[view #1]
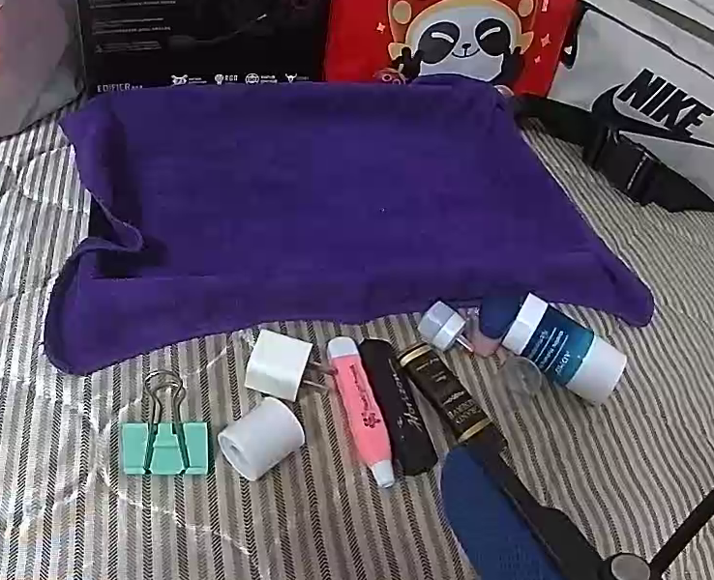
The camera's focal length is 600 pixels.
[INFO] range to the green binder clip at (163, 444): 10.4 inches
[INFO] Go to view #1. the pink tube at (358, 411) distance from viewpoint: 11.8 inches
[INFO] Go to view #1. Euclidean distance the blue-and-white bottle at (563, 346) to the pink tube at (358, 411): 5.0 inches
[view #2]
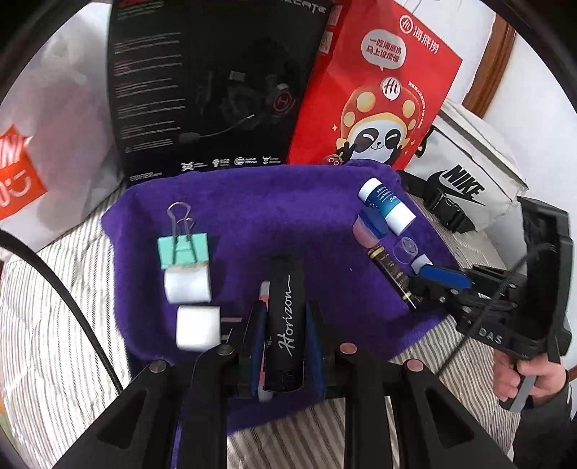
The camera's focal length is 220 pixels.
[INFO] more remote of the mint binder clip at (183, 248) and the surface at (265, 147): The surface at (265, 147)
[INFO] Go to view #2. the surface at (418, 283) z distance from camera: 7.0 inches
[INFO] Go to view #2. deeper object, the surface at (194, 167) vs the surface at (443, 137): The surface at (443, 137)
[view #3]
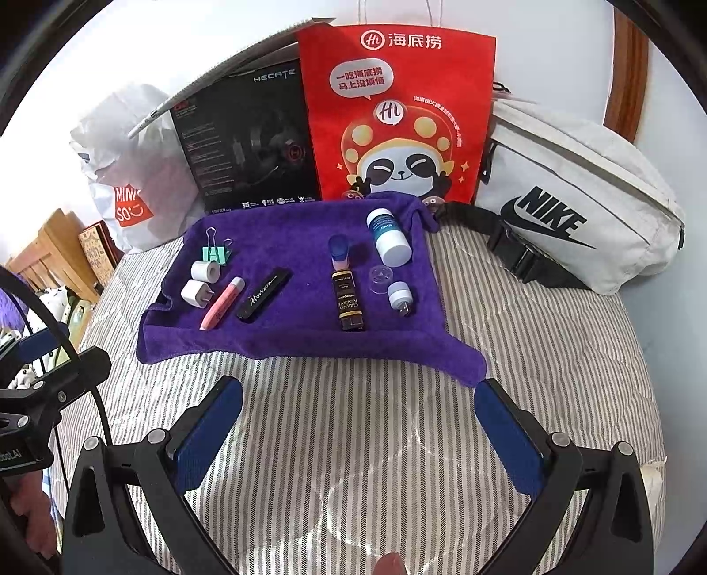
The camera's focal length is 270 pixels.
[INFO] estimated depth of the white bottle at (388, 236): 11.8 inches
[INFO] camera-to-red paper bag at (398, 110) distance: 10.6 inches
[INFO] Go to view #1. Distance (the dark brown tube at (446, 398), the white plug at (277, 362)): 3.7 inches
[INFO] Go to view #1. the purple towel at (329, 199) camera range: 16.4 inches
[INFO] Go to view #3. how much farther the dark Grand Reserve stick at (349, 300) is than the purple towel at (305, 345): 1.7 inches
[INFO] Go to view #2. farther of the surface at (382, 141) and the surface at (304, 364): The surface at (382, 141)
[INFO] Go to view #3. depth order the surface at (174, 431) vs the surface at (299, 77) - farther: The surface at (299, 77)
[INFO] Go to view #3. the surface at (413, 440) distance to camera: 8.2 inches
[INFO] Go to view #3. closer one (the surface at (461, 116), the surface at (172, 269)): The surface at (461, 116)
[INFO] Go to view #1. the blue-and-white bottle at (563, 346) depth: 13.1 inches
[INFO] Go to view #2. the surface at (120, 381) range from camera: 4.4 inches
